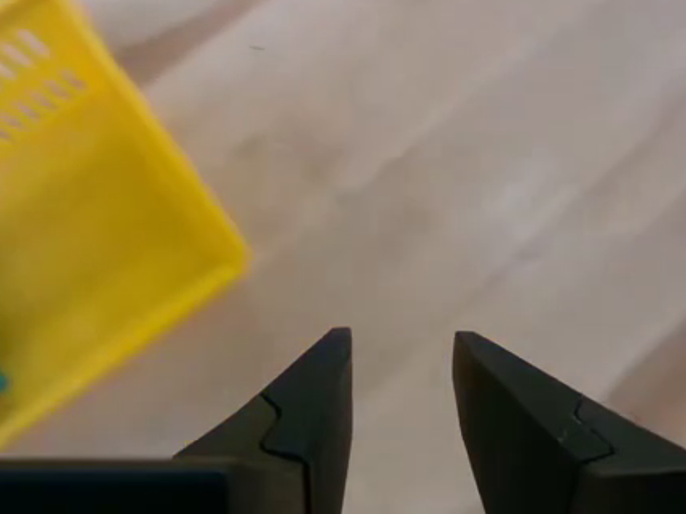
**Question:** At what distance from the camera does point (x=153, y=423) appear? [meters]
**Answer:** 0.208

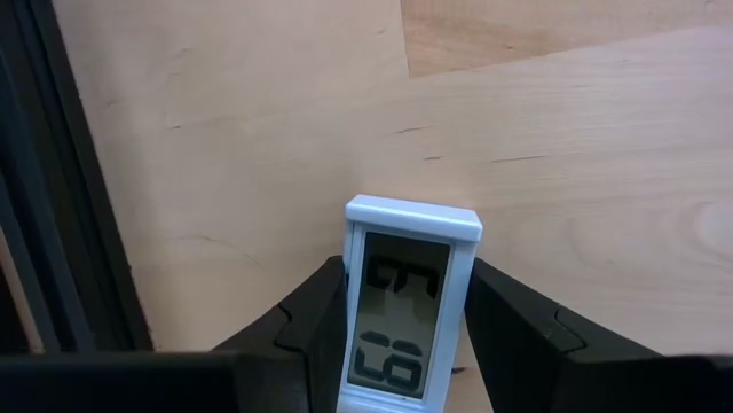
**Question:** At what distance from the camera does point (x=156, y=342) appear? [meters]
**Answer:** 0.131

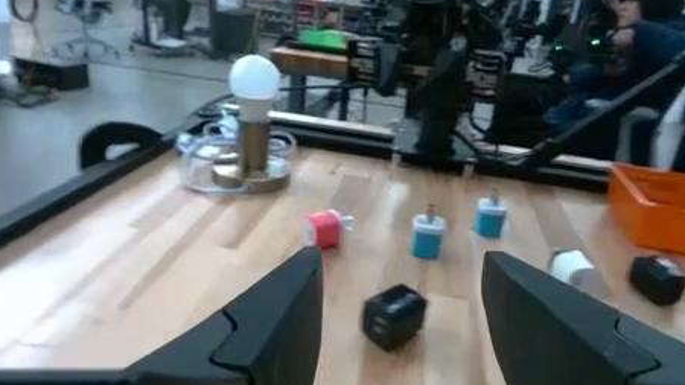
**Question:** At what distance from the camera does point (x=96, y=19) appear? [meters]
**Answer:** 4.619

